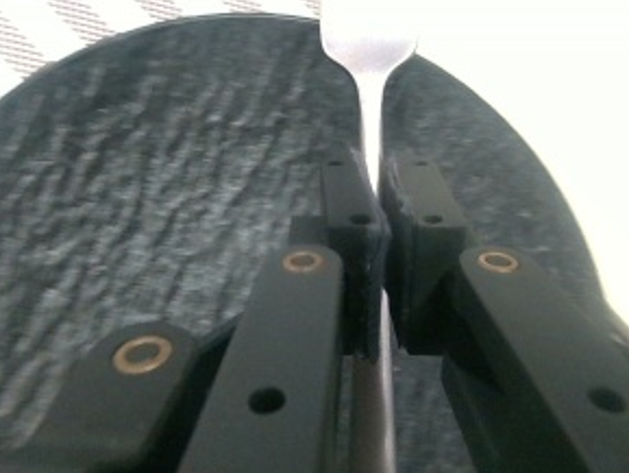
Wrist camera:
* **d(the surface at <516, 216>, the surface at <238, 51>):** 0.102 m
* **distance camera to the surface at <81, 223>:** 0.139 m
* **the surface at <519, 75> to the surface at <334, 107> depth separation:** 0.023 m
* **camera range to the surface at <482, 177>:** 0.151 m
* **the surface at <238, 51> depth value:** 0.146 m
* **extra depth of the surface at <516, 216> over the surface at <318, 264>:** 0.070 m
